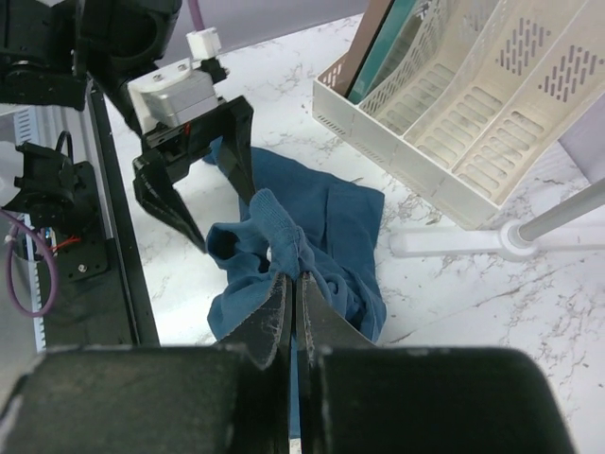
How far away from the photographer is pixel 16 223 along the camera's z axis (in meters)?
0.543

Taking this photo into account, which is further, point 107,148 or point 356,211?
point 107,148

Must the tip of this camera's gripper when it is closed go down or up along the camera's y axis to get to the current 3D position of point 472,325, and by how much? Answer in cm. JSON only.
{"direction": "down", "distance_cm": 11.5}

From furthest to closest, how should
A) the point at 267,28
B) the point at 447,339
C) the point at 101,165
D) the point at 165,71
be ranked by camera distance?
the point at 267,28 > the point at 101,165 > the point at 447,339 > the point at 165,71

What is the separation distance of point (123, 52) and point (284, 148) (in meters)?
0.340

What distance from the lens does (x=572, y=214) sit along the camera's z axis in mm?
418

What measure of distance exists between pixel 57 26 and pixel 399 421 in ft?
1.184

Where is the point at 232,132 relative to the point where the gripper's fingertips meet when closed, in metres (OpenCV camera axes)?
(-0.062, -0.109, 0.196)

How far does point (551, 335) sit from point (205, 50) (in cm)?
55.1

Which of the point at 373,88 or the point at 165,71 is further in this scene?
the point at 373,88

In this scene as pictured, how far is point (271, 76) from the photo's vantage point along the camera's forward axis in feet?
2.223

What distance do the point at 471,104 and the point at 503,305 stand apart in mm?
348

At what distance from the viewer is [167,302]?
53.1 centimetres

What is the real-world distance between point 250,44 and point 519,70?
0.474 metres

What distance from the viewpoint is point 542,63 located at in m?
0.539

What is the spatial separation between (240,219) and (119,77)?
285mm

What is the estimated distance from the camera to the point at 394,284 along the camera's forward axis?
0.533 m

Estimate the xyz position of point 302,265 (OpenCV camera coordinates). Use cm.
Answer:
(0.1, 1.4, 14.2)

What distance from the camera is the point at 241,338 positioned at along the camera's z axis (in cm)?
8.2

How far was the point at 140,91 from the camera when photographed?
10.13 inches

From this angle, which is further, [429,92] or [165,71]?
[429,92]

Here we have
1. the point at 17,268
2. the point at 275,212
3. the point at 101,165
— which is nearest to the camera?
the point at 275,212

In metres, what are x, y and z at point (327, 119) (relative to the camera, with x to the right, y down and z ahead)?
(0.044, -0.179, 0.612)

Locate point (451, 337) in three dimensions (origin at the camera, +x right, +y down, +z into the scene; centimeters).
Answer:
(20.7, 15.0, 50.5)

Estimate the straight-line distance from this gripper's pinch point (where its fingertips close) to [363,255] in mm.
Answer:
390

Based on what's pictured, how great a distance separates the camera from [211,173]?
60.5 cm

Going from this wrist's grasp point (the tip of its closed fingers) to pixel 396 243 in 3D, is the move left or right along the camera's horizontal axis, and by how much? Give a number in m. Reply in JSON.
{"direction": "right", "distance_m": 0.140}
